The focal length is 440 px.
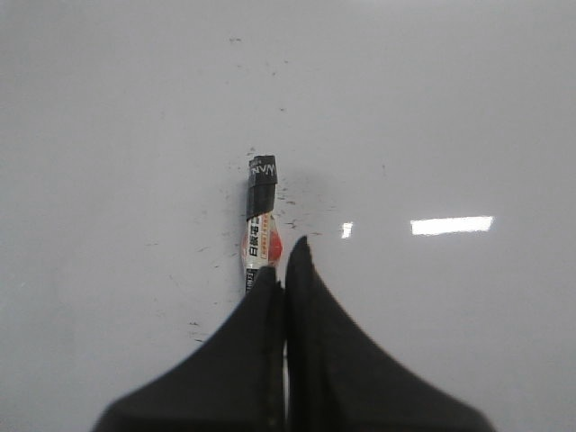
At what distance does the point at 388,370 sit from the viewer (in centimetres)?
7.2

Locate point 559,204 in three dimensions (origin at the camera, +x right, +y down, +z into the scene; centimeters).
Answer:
(19.9, 0.6, 32.8)

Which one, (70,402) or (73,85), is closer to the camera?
(70,402)

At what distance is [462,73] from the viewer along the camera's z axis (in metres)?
0.345

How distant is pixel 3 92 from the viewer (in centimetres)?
36.3

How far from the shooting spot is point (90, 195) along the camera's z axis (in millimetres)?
344

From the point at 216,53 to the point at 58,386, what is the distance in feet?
0.913

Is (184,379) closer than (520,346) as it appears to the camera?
Yes

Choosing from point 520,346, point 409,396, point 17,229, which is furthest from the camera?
point 17,229

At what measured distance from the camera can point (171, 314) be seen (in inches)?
12.92

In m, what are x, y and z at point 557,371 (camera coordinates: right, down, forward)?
(0.188, 0.122, 0.311)

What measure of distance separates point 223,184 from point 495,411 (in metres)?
0.252

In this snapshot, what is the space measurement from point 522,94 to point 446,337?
193 mm

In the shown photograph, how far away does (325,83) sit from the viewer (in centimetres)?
34.8

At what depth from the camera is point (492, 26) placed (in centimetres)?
34.9

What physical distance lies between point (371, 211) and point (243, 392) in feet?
0.914

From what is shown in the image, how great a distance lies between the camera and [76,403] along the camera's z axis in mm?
323
